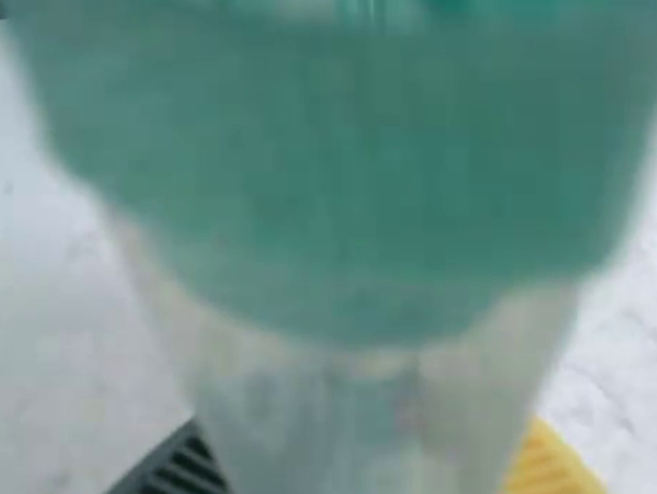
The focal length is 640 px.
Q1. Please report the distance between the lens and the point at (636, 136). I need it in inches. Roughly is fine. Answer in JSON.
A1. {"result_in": 11}

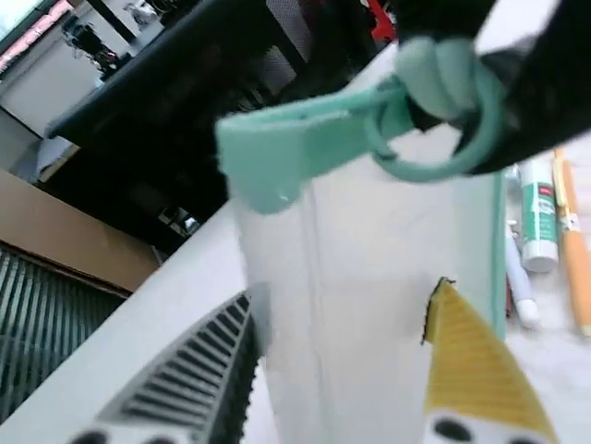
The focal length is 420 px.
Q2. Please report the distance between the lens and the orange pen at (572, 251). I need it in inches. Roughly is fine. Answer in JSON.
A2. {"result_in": 10}

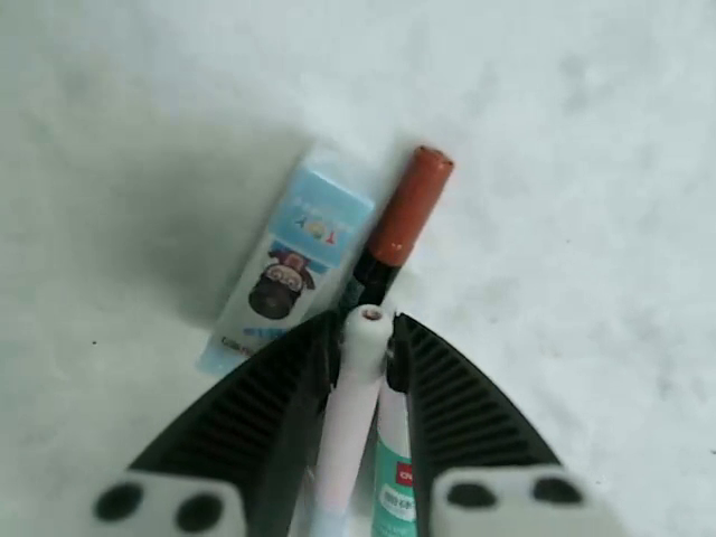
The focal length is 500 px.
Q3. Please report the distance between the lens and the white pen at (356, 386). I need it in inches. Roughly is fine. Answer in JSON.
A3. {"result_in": 5}

